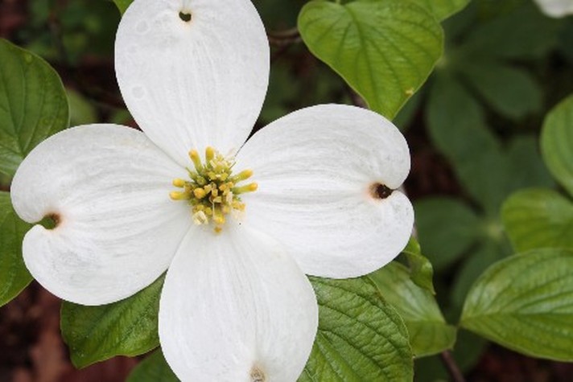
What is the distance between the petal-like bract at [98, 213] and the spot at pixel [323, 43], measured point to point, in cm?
around 6.7 centimetres
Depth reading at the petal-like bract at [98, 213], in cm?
around 26.9 centimetres
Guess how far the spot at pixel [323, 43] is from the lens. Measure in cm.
around 29.4 centimetres
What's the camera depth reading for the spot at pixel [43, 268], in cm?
around 26.1 centimetres
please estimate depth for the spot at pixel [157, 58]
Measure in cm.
around 27.1 centimetres
